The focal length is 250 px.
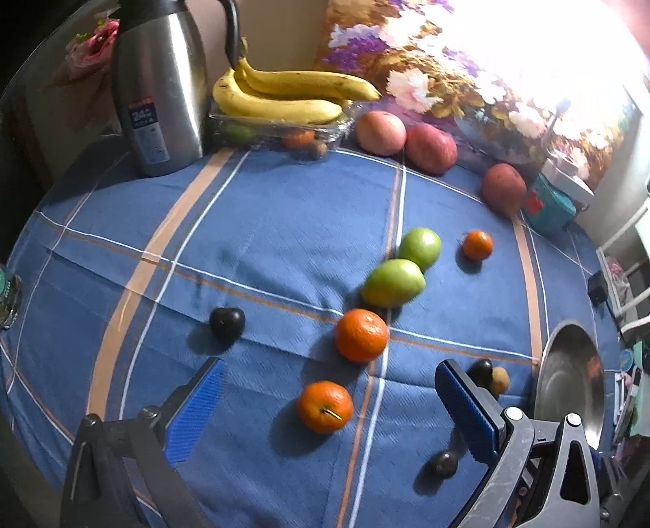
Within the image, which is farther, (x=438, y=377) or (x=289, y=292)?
(x=289, y=292)

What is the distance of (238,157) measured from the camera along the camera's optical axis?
0.269 m

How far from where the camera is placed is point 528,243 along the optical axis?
0.287m

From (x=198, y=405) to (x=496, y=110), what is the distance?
0.473 metres

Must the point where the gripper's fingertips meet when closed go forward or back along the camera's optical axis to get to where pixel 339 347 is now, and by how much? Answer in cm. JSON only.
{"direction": "forward", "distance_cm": 4.2}

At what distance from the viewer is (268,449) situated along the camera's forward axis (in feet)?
0.476

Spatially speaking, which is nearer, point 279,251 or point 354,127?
point 279,251

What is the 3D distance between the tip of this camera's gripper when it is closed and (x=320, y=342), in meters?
0.057

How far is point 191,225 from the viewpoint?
0.217 meters

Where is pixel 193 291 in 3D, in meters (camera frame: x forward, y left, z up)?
(0.189, 0.114, -0.004)

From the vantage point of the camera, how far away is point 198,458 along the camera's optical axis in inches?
5.17

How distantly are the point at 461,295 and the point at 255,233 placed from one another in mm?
211

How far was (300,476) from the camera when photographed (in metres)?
0.139

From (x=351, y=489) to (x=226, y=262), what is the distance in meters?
0.212

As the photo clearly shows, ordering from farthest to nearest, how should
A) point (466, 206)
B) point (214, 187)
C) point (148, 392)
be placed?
point (466, 206) → point (214, 187) → point (148, 392)

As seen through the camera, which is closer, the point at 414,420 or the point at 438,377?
the point at 438,377

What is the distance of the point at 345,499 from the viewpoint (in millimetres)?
133

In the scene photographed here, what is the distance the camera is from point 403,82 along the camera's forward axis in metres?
0.261

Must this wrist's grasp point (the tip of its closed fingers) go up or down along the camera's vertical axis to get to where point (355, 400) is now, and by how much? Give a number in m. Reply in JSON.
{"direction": "down", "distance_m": 0.050}

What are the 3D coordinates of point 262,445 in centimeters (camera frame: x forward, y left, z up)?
(14.6, 4.7, -11.3)

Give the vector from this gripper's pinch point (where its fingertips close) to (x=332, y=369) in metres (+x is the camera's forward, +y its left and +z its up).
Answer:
(0.048, -0.003, -0.028)

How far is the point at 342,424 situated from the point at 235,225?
0.641 feet

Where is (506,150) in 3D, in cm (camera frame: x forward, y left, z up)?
(29.3, -29.8, 22.6)

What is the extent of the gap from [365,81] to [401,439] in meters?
0.376

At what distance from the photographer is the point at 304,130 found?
25.4cm

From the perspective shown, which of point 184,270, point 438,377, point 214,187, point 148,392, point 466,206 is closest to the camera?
point 438,377
